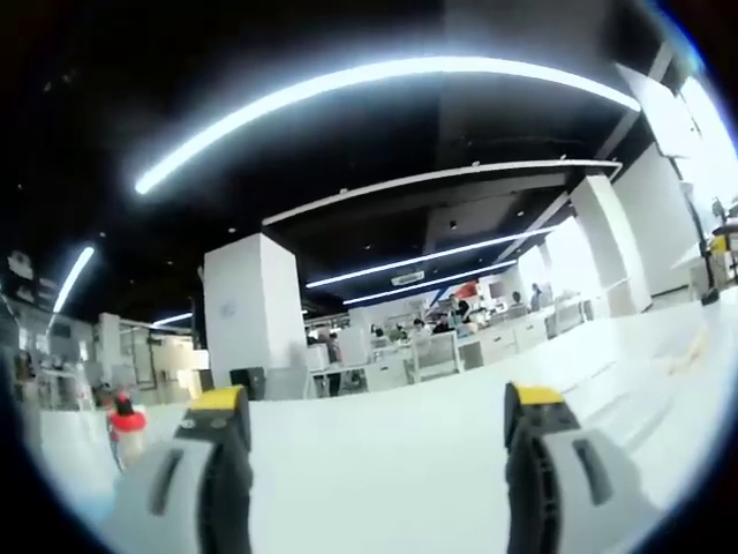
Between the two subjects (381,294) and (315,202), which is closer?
(315,202)

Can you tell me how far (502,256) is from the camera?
526.4cm

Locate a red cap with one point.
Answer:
(125, 425)

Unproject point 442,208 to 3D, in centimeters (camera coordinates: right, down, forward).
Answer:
(110.2, -110.4, 372.6)

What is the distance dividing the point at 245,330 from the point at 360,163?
240.1cm

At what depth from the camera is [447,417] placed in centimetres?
51.1

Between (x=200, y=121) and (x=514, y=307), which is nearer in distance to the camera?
(x=200, y=121)

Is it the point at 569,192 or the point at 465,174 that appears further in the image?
the point at 569,192

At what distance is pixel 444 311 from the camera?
5.49 metres

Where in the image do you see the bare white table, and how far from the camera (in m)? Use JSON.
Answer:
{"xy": [381, 462], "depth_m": 0.352}

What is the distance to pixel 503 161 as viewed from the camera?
2.84 metres

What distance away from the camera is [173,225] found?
241.9 centimetres

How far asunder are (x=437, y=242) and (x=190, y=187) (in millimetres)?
4342

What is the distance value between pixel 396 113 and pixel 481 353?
99.59 inches

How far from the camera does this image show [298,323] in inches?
133.46

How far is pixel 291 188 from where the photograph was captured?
2.66 m

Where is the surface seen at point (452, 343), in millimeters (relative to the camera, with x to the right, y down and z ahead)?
(758, 643, 2205)

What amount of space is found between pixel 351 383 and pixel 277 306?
1.70m

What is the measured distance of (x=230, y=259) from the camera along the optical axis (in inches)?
115.36
